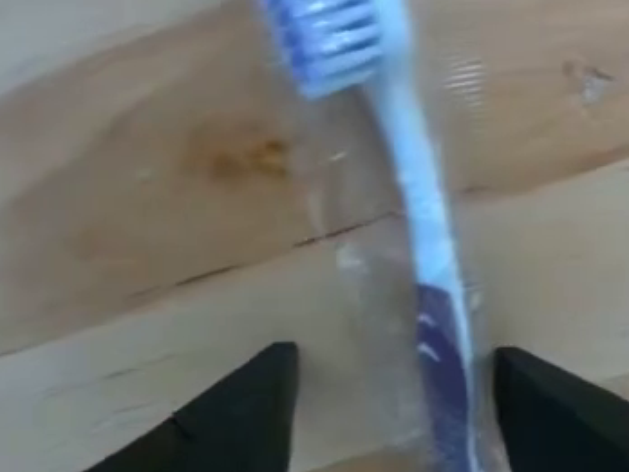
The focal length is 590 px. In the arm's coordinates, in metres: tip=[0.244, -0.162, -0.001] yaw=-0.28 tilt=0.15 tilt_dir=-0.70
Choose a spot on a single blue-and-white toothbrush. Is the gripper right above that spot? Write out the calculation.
Single blue-and-white toothbrush: pixel (434, 261)
Where the gripper would land: (395, 368)
Gap right in the image ≈ 0.005 m
Gap up in the image ≈ 0.023 m
Image right, in the arm's axes = (cos(yaw), sin(yaw)) = (cos(-0.28), sin(-0.28)) = (0.961, -0.276)
Image up, in the arm's axes = (-sin(yaw), cos(yaw)) = (0.276, 0.961)
Move = gap right · image right + gap up · image up = 0.005 · (0.961, -0.276) + 0.023 · (0.276, 0.961) = (0.011, 0.021) m
Target = tip + move = (0.244, -0.162) + (0.011, 0.021) = (0.255, -0.141) m
Distance to move = √(0.011² + 0.021²) = 0.024 m
Lined up (within 0.02 m)? 0.024 ≥ 0.02, so no
